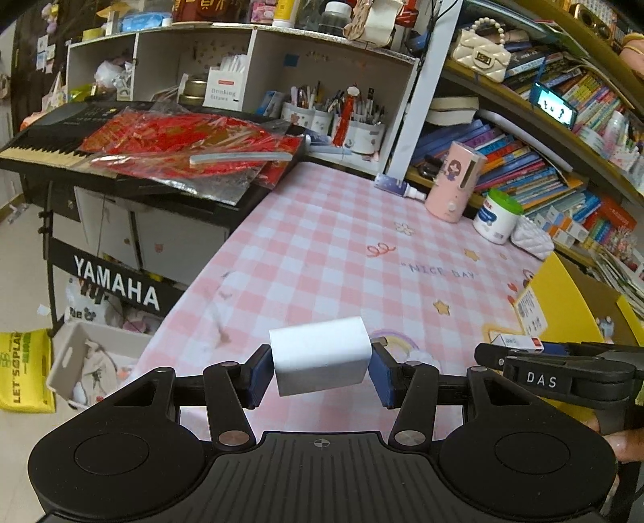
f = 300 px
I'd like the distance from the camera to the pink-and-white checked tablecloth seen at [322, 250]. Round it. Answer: 0.41 m
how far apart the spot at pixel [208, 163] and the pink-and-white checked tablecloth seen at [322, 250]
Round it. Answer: 0.22 m
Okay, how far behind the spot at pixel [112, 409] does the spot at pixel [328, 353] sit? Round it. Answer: 0.08 m
